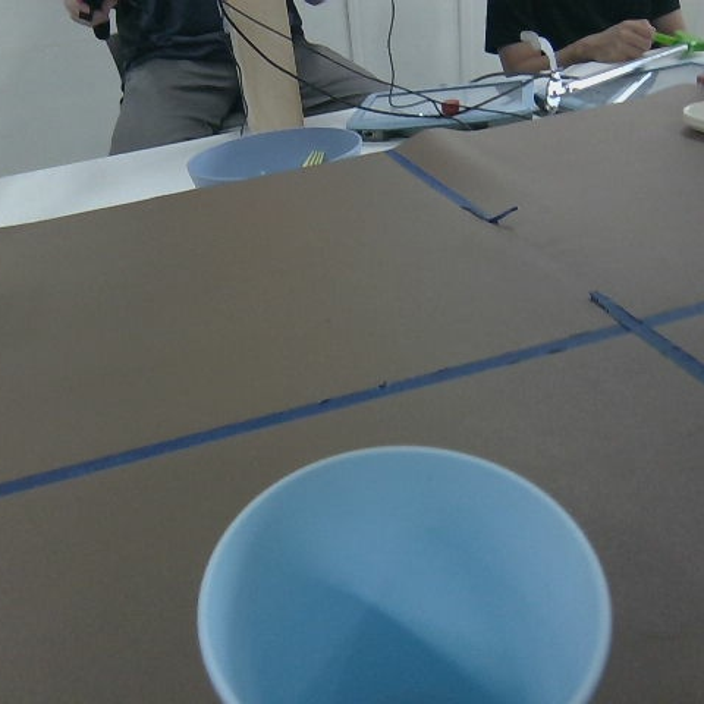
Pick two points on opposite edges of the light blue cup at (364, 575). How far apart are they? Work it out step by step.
Physical size: about 8.8 cm
Opposite edges: (204, 575), (603, 575)
Size in the image = 603 - 204 = 399 px
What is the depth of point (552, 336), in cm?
35.5
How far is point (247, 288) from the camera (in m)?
0.45
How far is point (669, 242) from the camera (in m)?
0.43
